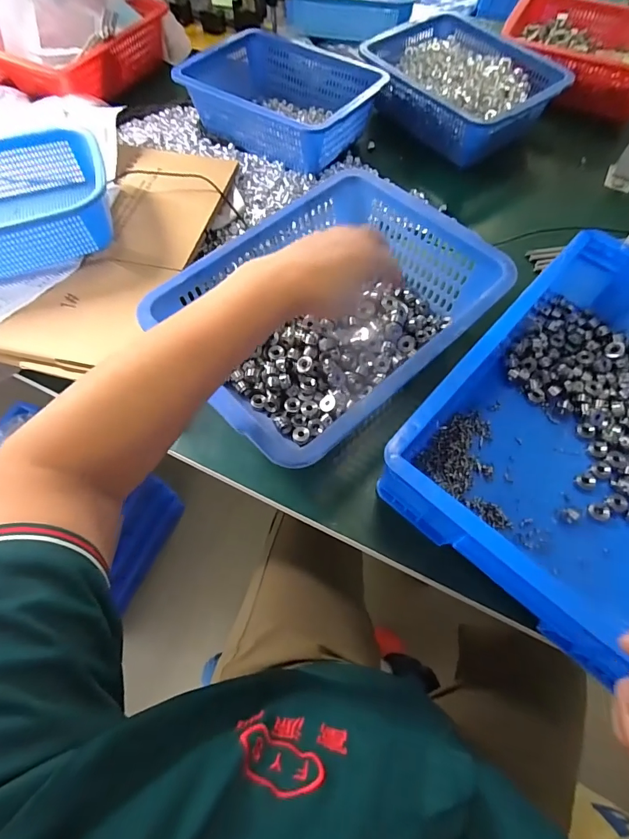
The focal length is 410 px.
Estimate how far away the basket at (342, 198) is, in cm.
48.8
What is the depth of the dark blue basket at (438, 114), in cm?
74.1
